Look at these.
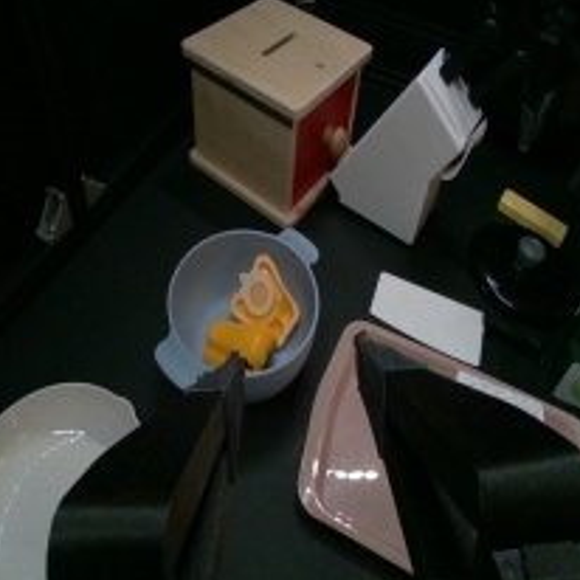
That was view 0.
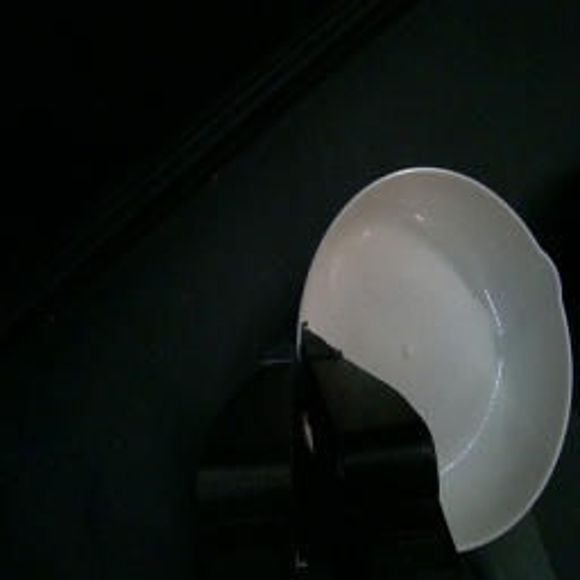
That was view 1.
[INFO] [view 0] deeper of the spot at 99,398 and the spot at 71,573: the spot at 99,398
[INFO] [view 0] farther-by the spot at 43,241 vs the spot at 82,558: 419 mm
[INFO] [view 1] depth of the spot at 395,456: 72 mm
